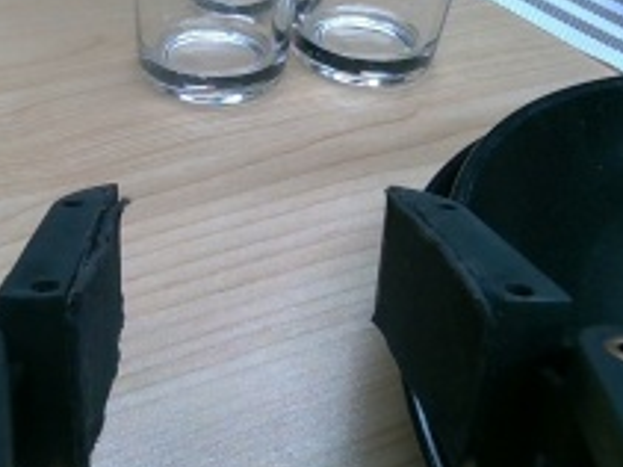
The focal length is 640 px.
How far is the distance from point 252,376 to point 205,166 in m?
0.079

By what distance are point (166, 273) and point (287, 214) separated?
0.043 metres

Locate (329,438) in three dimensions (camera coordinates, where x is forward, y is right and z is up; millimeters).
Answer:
(141, 3, -43)

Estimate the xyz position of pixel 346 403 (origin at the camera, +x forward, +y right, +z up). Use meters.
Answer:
(0.148, 0.007, -0.038)

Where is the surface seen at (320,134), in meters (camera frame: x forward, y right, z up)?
(0.225, 0.002, 0.034)

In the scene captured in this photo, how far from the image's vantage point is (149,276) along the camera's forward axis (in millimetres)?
165

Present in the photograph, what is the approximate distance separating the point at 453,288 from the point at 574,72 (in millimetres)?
229

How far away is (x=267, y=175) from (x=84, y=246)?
0.128 meters

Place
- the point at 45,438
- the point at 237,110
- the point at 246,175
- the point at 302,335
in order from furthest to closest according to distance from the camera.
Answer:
the point at 237,110, the point at 246,175, the point at 302,335, the point at 45,438

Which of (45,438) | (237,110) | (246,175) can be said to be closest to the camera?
(45,438)

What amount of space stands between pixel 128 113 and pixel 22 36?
0.077m

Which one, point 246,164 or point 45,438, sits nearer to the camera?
point 45,438

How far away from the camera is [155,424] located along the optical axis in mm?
136

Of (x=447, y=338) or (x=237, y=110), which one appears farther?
(x=237, y=110)

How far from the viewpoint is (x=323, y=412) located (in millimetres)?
146

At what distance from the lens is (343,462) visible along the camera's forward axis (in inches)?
5.43

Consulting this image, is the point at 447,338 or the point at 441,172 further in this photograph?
the point at 441,172

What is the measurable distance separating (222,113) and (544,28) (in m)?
0.169

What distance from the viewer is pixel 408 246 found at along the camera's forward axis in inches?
3.83

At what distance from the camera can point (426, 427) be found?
9.5 centimetres

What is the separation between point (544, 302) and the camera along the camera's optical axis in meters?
0.077

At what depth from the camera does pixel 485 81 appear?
0.879 feet

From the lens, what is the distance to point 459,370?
0.083 metres
